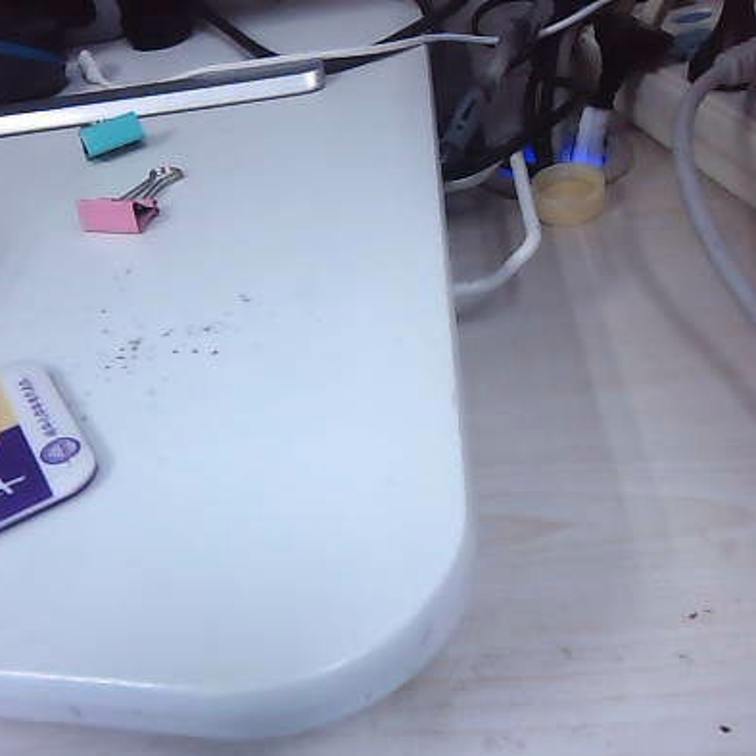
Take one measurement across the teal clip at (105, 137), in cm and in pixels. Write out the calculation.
Real span ≈ 2.6 cm
Edges: (83, 145), (142, 126)
Span in pixels = √((142 − 83)² + (145 − 126)²) = 62 px
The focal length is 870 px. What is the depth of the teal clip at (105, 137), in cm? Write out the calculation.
Depth = focal length × real span / span in pixels = 870 × 2.6 / 62 = 36.5 cm
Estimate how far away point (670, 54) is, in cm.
40.9
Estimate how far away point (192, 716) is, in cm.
17.4
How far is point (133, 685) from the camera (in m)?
0.176
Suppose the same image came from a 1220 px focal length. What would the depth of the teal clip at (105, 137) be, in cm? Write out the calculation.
Depth = focal length × real span / span in pixels = 1220 × 2.6 / 62 = 51.2 cm
